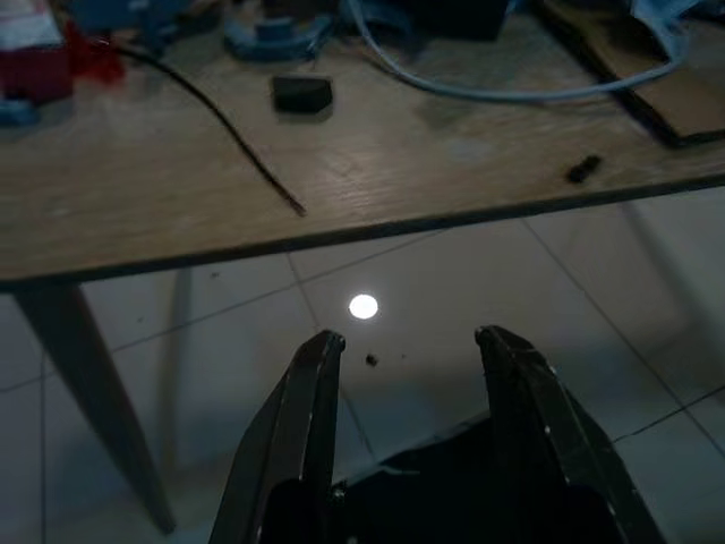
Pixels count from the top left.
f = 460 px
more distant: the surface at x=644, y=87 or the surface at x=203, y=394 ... The surface at x=203, y=394.
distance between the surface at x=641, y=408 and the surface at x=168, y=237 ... 95.4cm.
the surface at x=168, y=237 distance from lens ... 20.9cm.
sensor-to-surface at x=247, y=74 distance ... 28.0cm.
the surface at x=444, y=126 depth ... 24.7cm.
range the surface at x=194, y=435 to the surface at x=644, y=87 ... 87.6cm.
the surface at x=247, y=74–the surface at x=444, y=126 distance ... 12.6cm.
